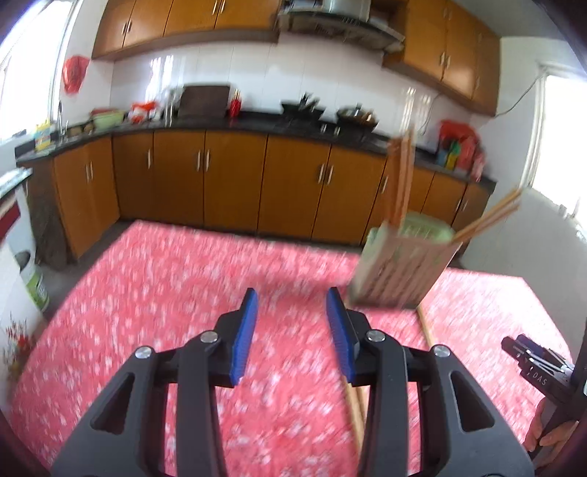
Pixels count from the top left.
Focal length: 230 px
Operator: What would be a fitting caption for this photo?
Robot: Robot gripper over a kitchen table
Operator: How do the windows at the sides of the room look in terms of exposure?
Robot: They are very bright and look washed out.
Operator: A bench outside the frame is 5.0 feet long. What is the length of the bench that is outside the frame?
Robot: The bench is 5.0 feet long.
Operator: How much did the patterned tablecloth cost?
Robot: Can't tell from the photo.
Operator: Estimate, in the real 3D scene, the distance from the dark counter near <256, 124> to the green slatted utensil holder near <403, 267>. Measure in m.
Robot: 1.30
